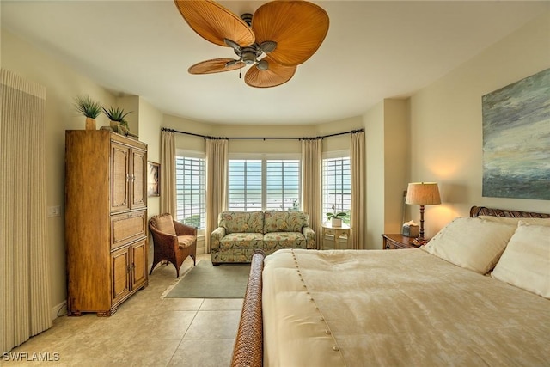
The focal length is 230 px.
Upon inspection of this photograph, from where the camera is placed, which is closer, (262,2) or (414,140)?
(262,2)

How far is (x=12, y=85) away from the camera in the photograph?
2.02 m

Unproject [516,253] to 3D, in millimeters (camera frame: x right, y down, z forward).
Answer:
(1586, 464, 1521)

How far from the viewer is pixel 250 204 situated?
5.39 m

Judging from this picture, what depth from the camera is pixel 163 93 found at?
3596 mm

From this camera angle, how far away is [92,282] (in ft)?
8.41

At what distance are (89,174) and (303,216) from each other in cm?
360

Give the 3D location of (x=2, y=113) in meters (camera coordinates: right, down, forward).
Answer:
(-2.31, -0.60, 1.96)

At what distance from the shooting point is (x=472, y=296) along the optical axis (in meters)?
1.29

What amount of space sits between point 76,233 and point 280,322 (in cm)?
269

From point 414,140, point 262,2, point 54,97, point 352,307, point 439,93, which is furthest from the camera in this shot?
point 414,140

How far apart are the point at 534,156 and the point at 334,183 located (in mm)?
3226

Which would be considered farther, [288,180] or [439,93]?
[288,180]

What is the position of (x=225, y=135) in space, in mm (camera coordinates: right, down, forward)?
(-1142, -1112, 5340)

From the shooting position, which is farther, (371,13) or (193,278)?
(193,278)

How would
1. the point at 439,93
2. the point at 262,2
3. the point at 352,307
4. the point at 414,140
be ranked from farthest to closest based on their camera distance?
the point at 414,140
the point at 439,93
the point at 262,2
the point at 352,307

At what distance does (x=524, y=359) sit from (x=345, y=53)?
2.63 metres

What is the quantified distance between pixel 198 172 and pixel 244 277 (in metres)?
2.58

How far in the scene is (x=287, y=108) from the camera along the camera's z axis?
169 inches

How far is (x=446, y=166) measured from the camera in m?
3.00

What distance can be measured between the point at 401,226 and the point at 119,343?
4.04 metres

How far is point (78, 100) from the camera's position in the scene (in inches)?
116

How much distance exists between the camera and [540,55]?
198cm
